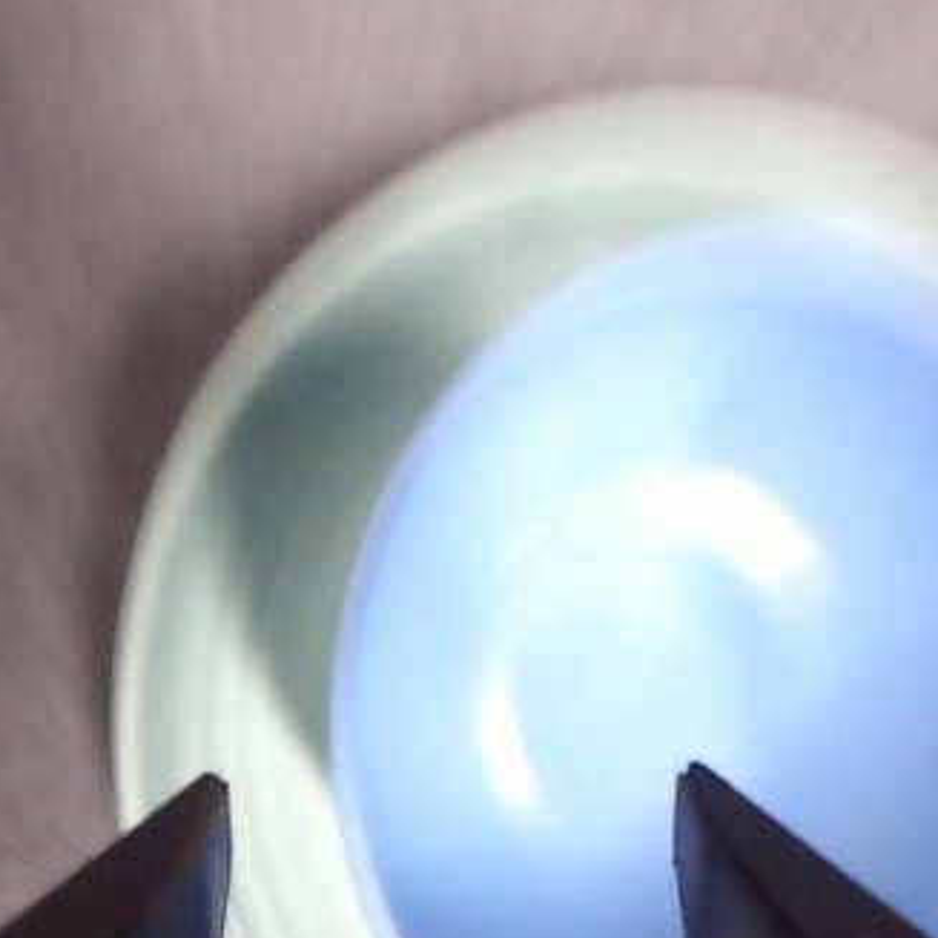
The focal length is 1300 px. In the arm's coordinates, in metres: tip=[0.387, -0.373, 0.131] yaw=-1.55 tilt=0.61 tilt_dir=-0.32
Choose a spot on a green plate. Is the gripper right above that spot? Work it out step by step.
Green plate: pixel (233, 549)
Spot straight below the gripper: (329, 793)
Offset right in the picture ≈ -0.018 m
Offset up in the picture ≈ 0.039 m
Picture right, in the arm's axes = (cos(yaw), sin(yaw)) = (cos(-1.55), sin(-1.55)) = (0.021, -1.000)
Picture up, in the arm's axes = (-sin(yaw), cos(yaw)) = (1.000, 0.021)
Move = offset right * picture right + offset up * picture up = -0.018 * (0.021, -1.000) + 0.039 * (1.000, 0.021) = (0.039, 0.019) m
Goal = tip + move = (0.387, -0.373) + (0.039, 0.019) = (0.426, -0.354) m
Length of the move = sqrt(0.039^2 + 0.019^2) = 0.043 m
Lined up (within 0.02 m)? 0.043 >= 0.02, so no
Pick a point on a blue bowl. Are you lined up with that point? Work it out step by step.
Blue bowl: pixel (750, 669)
Spot straight below the gripper: (329, 793)
Offset right in the picture ≈ 0.080 m
Offset up in the picture ≈ 0.022 m
Picture right, in the arm's axes = (cos(yaw), sin(yaw)) = (cos(-1.55), sin(-1.55)) = (0.021, -1.000)
Picture up, in the arm's axes = (-sin(yaw), cos(yaw)) = (1.000, 0.021)
Move = offset right * picture right + offset up * picture up = 0.080 * (0.021, -1.000) + 0.022 * (1.000, 0.021) = (0.024, -0.080) m
Goal = tip + move = (0.387, -0.373) + (0.024, -0.080) = (0.411, -0.453) m
Length of the move = sqrt(0.024^2 + (-0.080)^2) = 0.084 m
Lined up (within 0.02 m)? 0.084 >= 0.02, so no
